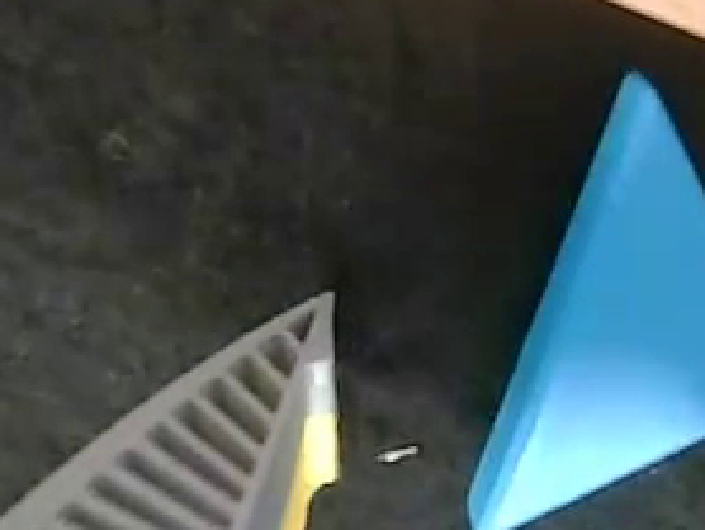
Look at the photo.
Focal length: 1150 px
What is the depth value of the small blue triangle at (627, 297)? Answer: approximately 0.105 m
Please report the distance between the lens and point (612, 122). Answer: approximately 0.101 m
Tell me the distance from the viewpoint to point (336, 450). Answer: approximately 0.120 m
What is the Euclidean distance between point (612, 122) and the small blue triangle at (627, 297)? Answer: approximately 0.016 m
